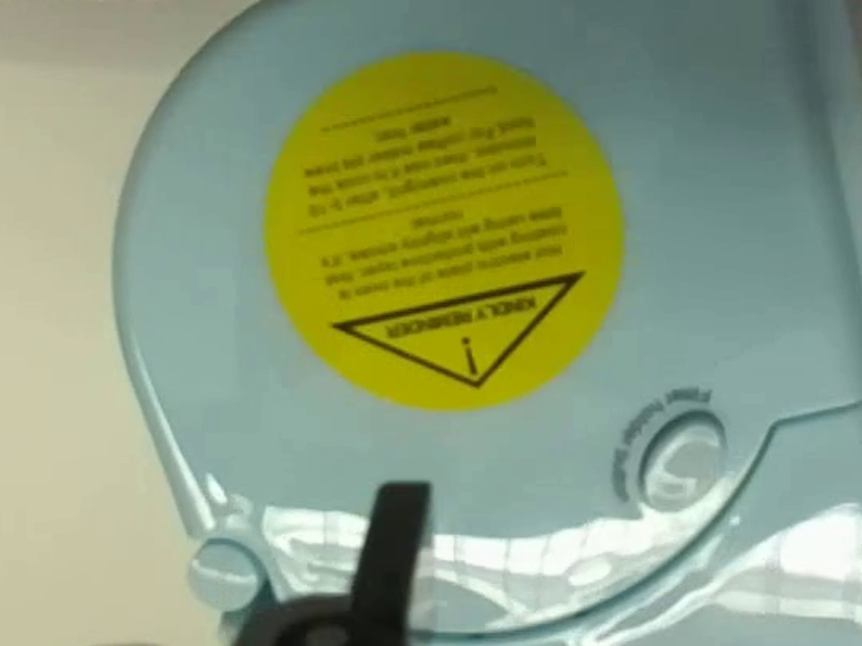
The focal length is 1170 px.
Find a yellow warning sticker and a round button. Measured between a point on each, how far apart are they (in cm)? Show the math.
Yellow warning sticker: at (442, 212), depth ≈ 20.4 cm
Round button: at (683, 454), depth ≈ 21.4 cm
Gap across the image ≈ 6.1 cm
Depth gap = 21.4 − 20.4 = 1.0 cm
Straight-line distance = √(gap across the image² + depth gap²) = √(6.1² + 1.0²) = 6.2 cm
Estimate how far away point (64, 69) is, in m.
0.414
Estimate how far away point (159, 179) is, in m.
0.211
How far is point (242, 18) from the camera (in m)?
0.203
